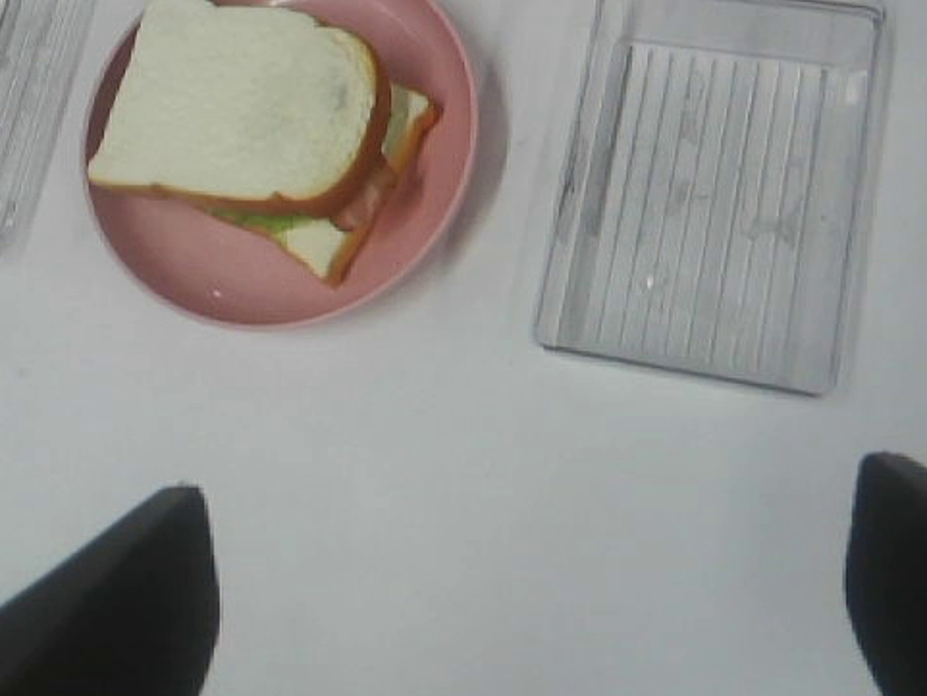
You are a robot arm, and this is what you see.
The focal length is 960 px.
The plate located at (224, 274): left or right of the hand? left
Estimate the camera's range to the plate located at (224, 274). ~495 mm
